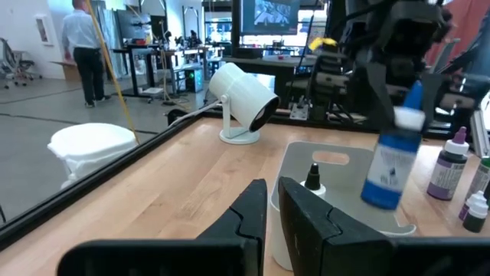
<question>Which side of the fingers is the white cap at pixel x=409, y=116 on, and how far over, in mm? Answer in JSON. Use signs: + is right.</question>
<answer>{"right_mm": 134}</answer>
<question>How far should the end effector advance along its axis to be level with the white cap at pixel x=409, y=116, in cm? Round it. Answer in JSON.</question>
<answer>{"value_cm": 12}</answer>
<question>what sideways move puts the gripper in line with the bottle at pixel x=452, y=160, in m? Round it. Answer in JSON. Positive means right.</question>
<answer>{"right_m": 0.31}</answer>
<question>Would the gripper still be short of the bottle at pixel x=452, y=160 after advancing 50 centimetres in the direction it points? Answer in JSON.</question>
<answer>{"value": false}</answer>
